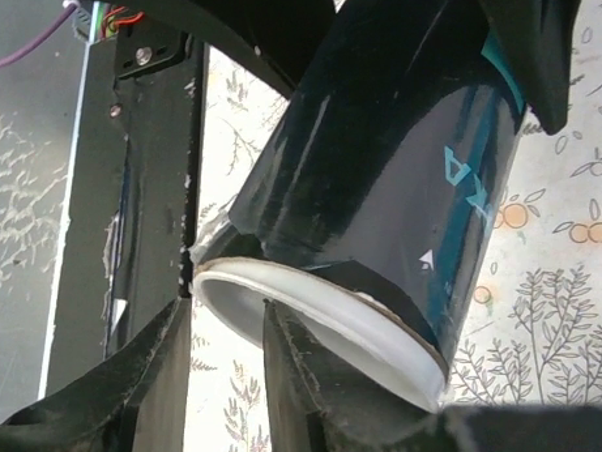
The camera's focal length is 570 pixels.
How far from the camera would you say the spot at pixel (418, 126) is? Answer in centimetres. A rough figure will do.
14 centimetres.

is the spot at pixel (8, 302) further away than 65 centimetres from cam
No.

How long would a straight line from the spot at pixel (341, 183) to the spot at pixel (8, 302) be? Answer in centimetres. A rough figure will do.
41 centimetres.

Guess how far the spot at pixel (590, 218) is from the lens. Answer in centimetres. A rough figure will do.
28 centimetres.

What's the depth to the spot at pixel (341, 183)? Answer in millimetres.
134 millimetres.

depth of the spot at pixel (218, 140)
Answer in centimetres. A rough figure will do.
40 centimetres.

